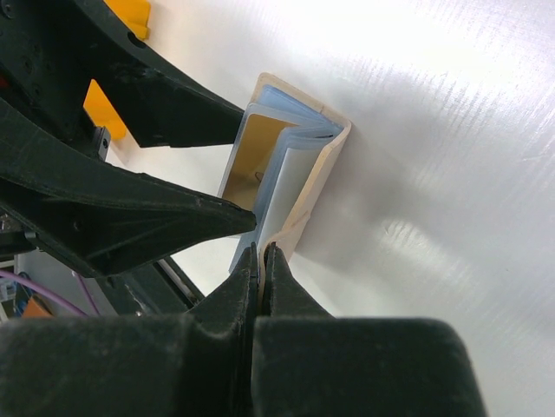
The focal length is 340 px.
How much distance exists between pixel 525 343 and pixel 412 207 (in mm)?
86

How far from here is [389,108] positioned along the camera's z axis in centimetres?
19.4

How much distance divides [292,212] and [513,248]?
110 millimetres

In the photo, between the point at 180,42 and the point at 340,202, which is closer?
the point at 340,202

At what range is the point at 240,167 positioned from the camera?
183mm

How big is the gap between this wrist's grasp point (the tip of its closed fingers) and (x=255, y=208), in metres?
0.03

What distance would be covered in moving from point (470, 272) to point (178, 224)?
5.97 inches

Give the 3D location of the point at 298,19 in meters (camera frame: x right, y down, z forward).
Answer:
(0.012, -0.126, 0.224)

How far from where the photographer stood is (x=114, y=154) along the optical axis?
0.41 m

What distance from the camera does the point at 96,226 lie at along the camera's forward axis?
0.492 ft

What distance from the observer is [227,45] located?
268 millimetres

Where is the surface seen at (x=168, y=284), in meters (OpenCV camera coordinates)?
(-0.123, 0.082, 0.375)

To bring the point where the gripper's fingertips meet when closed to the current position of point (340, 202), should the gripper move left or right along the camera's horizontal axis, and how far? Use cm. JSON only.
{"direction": "right", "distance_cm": 4.6}

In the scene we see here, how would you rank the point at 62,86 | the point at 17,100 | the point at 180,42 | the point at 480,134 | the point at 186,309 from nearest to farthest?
the point at 17,100 < the point at 62,86 < the point at 480,134 < the point at 180,42 < the point at 186,309

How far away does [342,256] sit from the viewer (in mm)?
227

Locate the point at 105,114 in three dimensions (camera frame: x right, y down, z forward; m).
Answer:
(-0.171, -0.094, 0.330)

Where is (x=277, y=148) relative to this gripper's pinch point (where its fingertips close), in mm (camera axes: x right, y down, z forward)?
(5, -47, 5)

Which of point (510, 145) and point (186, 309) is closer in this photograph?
point (510, 145)

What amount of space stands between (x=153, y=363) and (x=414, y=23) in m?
0.20

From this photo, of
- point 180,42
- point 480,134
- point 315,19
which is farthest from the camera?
point 180,42

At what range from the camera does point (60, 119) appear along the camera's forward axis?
0.464ft

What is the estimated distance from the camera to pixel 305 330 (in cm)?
3.4

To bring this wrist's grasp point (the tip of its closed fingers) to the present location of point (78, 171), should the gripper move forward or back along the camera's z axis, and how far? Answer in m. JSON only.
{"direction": "back", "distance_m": 0.033}

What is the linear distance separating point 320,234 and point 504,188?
0.367 feet

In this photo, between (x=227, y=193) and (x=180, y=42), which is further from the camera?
(x=180, y=42)

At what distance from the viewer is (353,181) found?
0.704ft

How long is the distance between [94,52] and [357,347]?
0.569 feet
